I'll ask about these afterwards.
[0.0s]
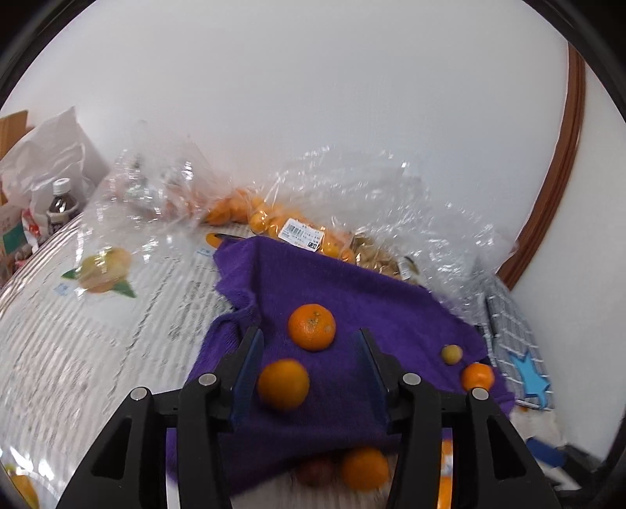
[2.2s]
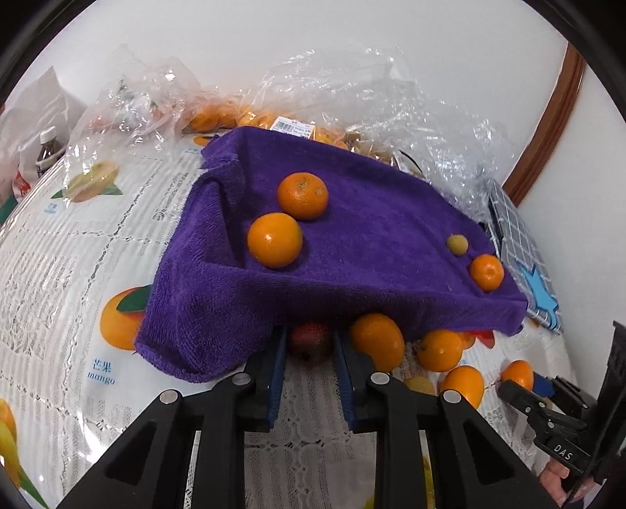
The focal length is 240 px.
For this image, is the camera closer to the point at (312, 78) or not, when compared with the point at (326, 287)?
No.

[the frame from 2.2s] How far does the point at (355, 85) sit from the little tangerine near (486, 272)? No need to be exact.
The distance is about 34 cm.

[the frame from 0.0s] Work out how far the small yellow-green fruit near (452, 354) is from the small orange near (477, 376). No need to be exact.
Approximately 5 cm.

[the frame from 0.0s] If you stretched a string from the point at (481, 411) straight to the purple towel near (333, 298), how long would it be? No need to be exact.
Roughly 23 cm in a straight line.

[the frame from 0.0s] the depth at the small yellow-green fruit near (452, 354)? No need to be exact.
About 25 cm from the camera.

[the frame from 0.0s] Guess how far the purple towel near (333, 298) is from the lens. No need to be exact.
28 cm, roughly.

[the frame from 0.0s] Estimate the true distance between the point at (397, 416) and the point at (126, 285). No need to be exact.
Straight line: 23 cm.

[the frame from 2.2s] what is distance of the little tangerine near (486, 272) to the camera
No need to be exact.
Somewhere near 21 cm.

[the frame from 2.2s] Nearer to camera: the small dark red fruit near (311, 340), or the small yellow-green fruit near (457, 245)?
The small dark red fruit, I think.

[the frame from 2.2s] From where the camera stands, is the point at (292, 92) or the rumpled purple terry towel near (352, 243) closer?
That would be the rumpled purple terry towel near (352, 243).

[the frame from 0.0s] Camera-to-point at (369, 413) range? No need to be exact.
It's roughly 17 cm from the lens.

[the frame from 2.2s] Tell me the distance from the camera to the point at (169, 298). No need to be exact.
Roughly 10 cm from the viewpoint.

